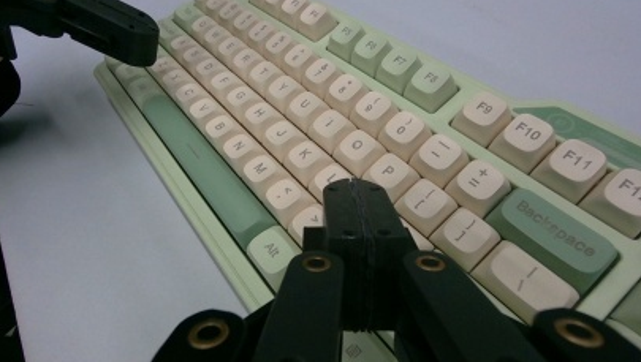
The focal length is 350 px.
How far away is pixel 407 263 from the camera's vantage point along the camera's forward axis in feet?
0.217

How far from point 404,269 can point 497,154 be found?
0.311ft

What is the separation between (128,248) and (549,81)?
24.6 centimetres

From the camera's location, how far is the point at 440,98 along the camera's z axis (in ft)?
0.508

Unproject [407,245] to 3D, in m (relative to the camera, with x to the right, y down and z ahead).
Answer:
(0.018, 0.014, 0.073)

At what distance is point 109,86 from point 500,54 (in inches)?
9.77

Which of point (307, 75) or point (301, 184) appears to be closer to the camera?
point (301, 184)

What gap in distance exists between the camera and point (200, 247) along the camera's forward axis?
6.79 inches

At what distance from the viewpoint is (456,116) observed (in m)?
0.148

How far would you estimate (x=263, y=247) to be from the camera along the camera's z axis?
13.5 cm

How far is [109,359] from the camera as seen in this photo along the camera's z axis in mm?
150

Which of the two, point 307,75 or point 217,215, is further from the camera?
point 307,75

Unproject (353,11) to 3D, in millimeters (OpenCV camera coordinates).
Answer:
(25, -128, 261)

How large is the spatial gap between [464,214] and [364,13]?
192 millimetres

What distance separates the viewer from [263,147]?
0.170m

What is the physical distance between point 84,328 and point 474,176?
18.5 centimetres

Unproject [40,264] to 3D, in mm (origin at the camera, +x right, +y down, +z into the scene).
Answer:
(-151, 45, 184)

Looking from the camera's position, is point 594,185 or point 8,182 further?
point 8,182

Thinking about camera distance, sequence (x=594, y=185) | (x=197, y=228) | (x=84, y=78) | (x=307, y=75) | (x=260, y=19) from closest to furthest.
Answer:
(x=594, y=185) → (x=197, y=228) → (x=307, y=75) → (x=260, y=19) → (x=84, y=78)

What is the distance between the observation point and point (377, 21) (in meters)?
0.249

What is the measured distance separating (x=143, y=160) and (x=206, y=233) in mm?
93

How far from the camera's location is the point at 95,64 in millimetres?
287

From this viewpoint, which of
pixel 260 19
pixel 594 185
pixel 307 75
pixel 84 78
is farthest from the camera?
pixel 84 78
